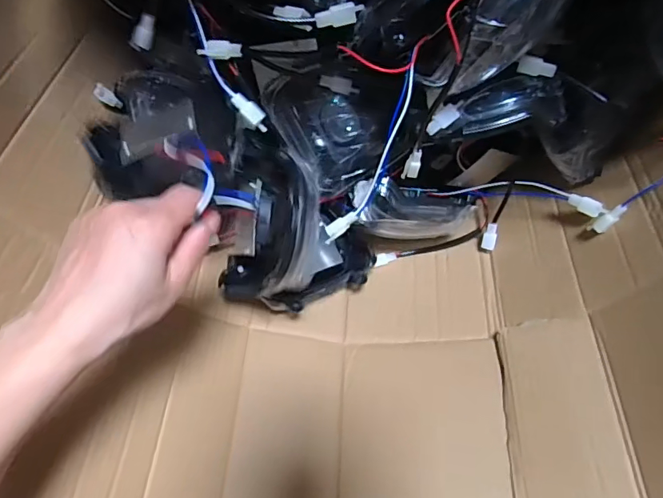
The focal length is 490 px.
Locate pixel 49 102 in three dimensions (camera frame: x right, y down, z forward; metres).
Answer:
(-0.245, -0.127, 0.439)

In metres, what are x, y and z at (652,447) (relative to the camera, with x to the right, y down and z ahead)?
(0.239, 0.148, 0.358)

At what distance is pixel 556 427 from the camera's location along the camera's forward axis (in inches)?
16.25

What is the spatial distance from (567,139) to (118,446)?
0.469 m

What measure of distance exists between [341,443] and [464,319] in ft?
0.590

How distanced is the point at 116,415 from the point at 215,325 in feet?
0.406

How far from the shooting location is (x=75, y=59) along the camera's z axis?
468mm

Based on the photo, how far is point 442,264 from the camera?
0.569m

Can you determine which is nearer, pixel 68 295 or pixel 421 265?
pixel 68 295

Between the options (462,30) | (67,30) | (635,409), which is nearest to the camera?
(462,30)

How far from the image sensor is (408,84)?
0.380 meters

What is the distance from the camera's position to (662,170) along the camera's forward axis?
0.402 meters

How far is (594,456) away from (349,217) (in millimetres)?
278

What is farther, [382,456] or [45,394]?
[382,456]

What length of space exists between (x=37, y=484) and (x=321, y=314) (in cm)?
28.6

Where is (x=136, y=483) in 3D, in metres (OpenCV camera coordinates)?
(-0.151, 0.182, 0.389)

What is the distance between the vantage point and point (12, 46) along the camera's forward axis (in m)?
0.392

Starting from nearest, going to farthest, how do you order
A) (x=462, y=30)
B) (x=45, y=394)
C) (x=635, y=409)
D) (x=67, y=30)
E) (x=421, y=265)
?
(x=45, y=394)
(x=462, y=30)
(x=635, y=409)
(x=67, y=30)
(x=421, y=265)

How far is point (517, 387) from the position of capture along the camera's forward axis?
44.7cm

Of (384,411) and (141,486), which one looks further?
(384,411)

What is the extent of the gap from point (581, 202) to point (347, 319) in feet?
0.867

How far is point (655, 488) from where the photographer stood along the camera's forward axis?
1.143ft

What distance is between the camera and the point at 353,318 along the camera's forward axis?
54.3cm
